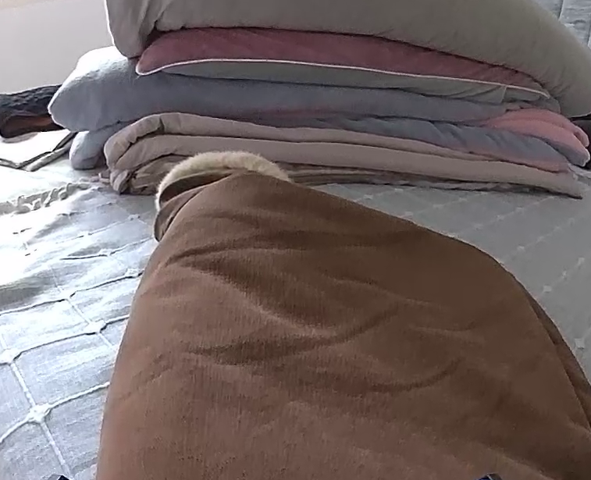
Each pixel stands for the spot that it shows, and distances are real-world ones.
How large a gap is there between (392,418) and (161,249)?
0.202 meters

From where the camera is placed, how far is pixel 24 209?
599 mm

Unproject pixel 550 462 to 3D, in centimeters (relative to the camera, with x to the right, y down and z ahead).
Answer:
(12.1, 9.5, 18.2)

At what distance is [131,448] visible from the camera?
6.32 inches

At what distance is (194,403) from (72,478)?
118 mm

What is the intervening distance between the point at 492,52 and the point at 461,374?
0.733 metres

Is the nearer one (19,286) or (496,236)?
(19,286)

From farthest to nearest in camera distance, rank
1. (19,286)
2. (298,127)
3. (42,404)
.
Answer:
1. (298,127)
2. (19,286)
3. (42,404)

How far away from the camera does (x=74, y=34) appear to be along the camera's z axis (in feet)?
7.130

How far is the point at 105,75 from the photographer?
0.677 meters

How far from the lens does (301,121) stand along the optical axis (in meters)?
0.753

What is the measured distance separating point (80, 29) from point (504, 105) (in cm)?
218.9

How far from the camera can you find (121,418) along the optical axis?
0.179 meters

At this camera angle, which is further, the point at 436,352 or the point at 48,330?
the point at 48,330

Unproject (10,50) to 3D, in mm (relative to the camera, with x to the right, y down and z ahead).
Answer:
(-1349, -1022, 1953)

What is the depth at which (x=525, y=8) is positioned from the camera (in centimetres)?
75.2

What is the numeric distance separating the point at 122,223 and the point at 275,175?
270mm

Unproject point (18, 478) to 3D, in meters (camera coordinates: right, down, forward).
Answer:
(-0.167, 0.134, 0.226)

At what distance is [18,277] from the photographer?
40.8cm

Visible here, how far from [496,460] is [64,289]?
1.254 feet

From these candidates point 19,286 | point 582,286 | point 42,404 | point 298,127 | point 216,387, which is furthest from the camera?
point 298,127

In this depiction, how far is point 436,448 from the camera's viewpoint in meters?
0.181

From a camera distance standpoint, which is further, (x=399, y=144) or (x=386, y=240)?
(x=399, y=144)
